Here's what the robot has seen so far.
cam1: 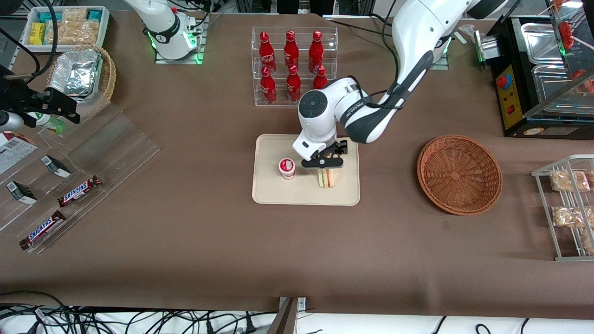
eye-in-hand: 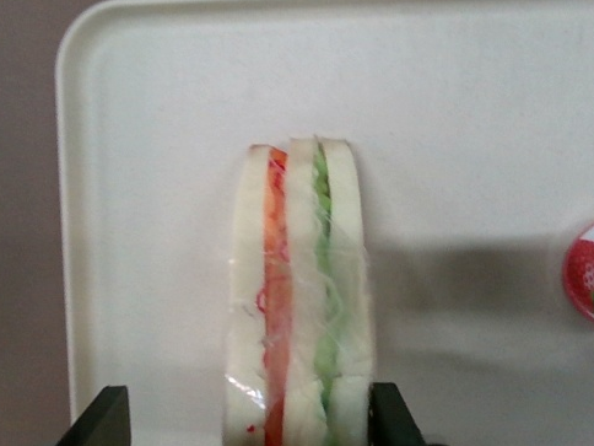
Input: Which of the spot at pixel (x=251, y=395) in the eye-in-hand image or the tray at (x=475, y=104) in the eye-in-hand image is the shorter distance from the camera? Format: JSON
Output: {"estimate": "spot at pixel (x=251, y=395) in the eye-in-hand image"}
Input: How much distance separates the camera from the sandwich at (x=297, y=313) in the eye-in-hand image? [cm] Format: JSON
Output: {"estimate_cm": 14.2}
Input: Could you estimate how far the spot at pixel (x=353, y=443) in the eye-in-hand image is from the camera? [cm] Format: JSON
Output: {"estimate_cm": 13.3}
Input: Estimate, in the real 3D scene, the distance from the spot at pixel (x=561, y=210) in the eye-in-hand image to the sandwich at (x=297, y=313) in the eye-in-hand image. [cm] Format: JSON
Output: {"estimate_cm": 13.1}
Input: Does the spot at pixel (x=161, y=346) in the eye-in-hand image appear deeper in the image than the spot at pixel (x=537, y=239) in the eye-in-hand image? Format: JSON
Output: {"estimate": true}
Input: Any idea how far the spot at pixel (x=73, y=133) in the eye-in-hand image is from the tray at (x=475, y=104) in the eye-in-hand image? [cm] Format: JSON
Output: {"estimate_cm": 18.4}
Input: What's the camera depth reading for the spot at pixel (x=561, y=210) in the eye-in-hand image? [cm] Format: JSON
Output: {"estimate_cm": 20.3}
